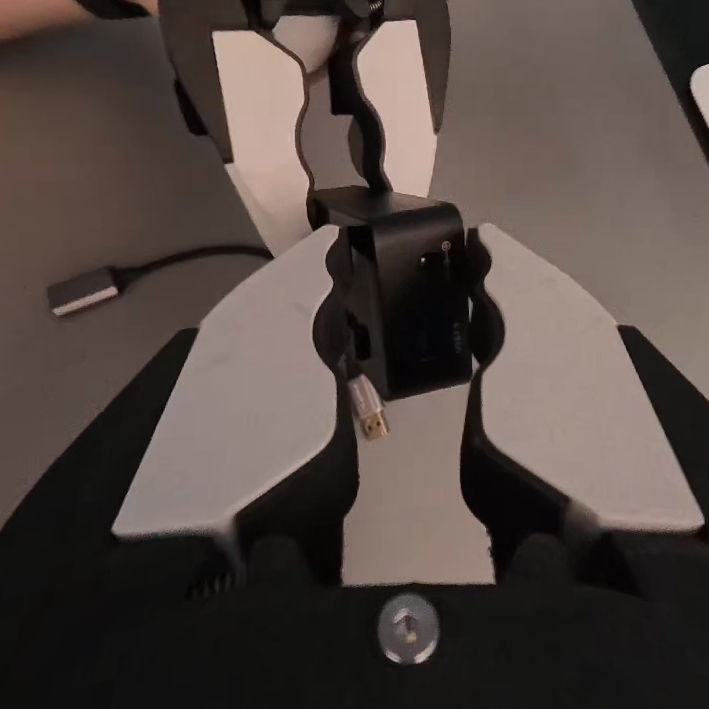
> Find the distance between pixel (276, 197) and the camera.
It's 17.3 cm away.
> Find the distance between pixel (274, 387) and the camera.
It's 8.6 cm away.
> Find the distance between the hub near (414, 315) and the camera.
It's 12.9 cm away.
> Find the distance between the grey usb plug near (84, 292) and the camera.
It's 29.2 cm away.
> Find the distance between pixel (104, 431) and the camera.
It's 8.3 cm away.
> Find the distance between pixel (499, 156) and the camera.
It's 32.8 cm away.
